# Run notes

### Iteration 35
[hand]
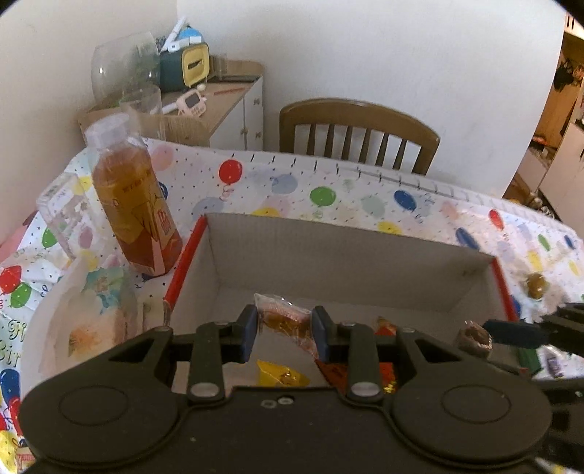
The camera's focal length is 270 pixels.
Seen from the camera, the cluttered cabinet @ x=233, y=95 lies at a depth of 0.655 meters.

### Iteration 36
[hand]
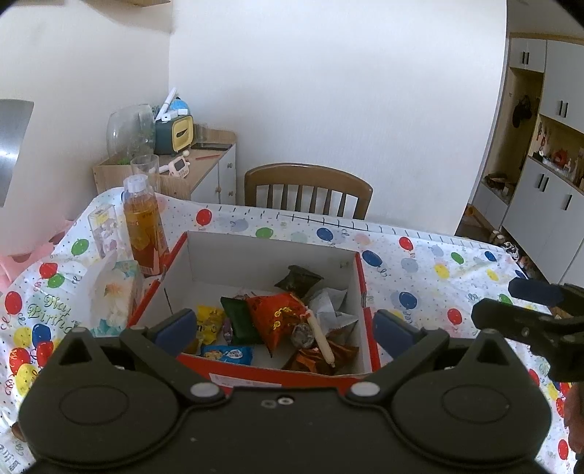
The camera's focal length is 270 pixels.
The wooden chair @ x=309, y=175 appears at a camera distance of 0.927 meters.
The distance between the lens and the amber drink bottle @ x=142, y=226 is 0.411 meters.
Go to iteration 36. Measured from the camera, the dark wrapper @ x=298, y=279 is 0.410 meters away.
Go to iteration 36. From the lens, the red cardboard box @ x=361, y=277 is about 0.370 meters away.
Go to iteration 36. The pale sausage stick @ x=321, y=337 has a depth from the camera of 0.325 meters.
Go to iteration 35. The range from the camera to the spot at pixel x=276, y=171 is 0.430 meters.
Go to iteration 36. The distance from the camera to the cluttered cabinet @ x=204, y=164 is 0.881 meters.
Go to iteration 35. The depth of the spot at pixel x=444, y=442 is 0.038 meters.
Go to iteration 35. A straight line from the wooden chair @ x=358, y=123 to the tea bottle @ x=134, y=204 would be 0.637 meters long.
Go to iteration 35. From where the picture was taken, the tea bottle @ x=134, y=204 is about 0.224 meters away.
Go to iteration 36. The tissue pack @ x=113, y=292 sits 0.321 meters from the camera.
